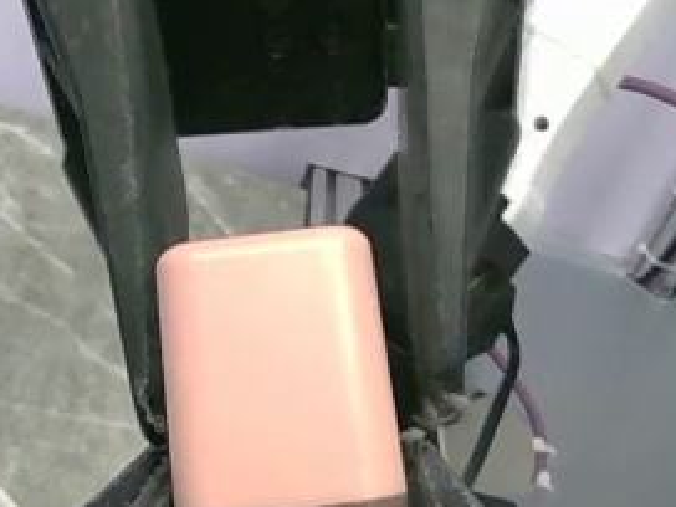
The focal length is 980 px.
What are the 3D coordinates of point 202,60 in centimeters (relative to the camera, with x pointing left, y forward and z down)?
(2.3, 17.1, -3.3)

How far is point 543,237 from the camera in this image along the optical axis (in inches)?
32.36

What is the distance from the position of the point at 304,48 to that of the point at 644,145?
0.66 meters

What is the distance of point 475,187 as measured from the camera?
131 millimetres

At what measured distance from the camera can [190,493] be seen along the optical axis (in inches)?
4.19

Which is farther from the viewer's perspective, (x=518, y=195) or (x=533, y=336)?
(x=533, y=336)

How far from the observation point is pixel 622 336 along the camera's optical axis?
72.4 cm

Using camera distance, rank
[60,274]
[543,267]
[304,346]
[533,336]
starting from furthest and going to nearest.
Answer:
1. [543,267]
2. [533,336]
3. [60,274]
4. [304,346]

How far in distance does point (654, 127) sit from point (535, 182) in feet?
1.20

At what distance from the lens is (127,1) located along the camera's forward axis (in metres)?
0.13

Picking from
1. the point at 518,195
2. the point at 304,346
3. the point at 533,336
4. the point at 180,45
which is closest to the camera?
the point at 304,346

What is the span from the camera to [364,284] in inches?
4.40

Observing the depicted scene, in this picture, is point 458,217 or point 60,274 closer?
point 458,217

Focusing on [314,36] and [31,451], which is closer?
[314,36]

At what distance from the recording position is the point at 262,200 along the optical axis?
732 mm

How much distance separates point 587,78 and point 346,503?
0.38 m

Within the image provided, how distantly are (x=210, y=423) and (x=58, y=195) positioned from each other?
1.874 feet

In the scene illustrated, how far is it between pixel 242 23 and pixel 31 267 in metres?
0.44

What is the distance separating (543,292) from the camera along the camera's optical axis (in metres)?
0.74

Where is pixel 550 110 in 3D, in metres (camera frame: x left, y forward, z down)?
(-0.097, 0.451, -0.065)

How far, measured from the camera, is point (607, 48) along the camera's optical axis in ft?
1.47

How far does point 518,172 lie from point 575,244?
1.292ft

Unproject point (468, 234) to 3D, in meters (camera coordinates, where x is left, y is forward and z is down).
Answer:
(-0.017, 0.127, -0.002)
